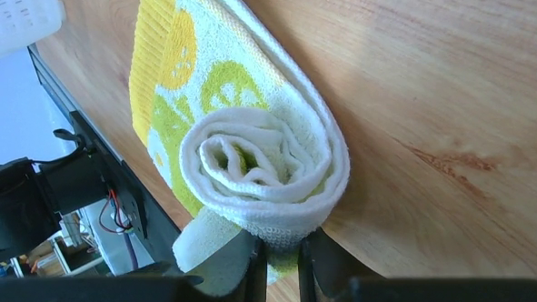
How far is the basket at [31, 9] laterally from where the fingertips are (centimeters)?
Left: 22.3 centimeters
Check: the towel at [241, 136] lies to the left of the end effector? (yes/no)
Yes
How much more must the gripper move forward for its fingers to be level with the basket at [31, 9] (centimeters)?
22.1 centimeters
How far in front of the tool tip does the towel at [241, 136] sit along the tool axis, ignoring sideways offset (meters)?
0.006 meters
